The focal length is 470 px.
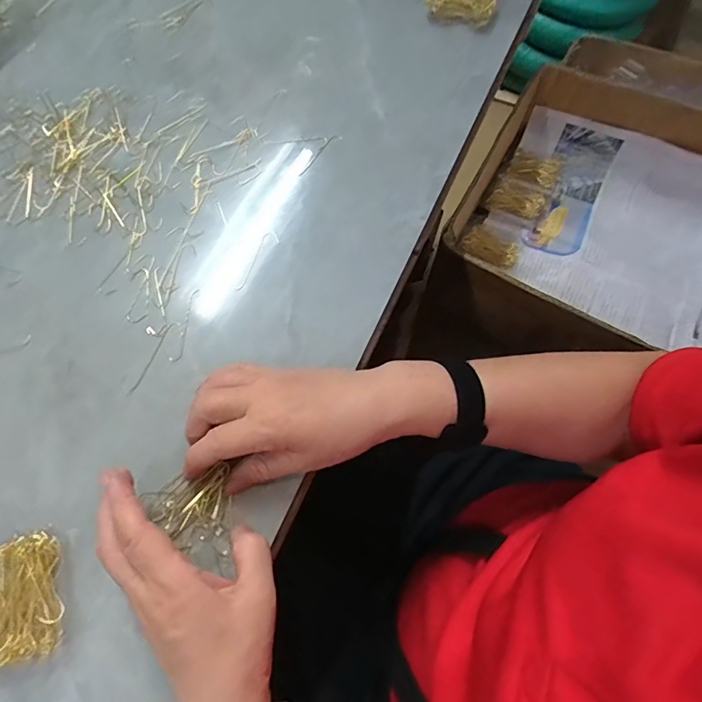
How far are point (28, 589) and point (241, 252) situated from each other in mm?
278

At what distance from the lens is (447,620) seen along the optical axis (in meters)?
0.361

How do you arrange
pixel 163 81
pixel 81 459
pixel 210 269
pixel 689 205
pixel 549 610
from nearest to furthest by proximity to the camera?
pixel 549 610, pixel 81 459, pixel 210 269, pixel 163 81, pixel 689 205

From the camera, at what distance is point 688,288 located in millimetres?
624

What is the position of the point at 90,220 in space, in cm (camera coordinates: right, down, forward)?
(-22.9, -11.5, 41.4)

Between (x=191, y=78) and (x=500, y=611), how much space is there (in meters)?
0.550

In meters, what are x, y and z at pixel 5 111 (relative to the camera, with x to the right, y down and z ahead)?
(-0.338, -0.234, 0.461)

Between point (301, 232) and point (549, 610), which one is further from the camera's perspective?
point (301, 232)

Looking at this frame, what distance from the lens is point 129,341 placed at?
1.214 feet

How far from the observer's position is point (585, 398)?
332 mm

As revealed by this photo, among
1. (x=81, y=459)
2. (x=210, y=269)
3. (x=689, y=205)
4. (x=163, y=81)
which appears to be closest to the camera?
(x=81, y=459)

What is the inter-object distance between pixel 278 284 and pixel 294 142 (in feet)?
0.522

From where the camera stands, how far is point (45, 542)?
0.990ft

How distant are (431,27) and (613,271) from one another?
38.2cm

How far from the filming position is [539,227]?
66.6 centimetres

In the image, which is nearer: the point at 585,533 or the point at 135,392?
the point at 585,533

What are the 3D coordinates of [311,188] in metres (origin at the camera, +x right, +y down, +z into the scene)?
(-0.036, -0.148, 0.428)

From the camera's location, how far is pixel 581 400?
333 mm

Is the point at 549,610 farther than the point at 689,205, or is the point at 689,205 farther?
the point at 689,205

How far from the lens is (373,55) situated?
50.4 centimetres

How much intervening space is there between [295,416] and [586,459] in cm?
22.2

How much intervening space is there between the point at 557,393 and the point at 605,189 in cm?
50.9

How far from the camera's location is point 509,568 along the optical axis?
1.012ft
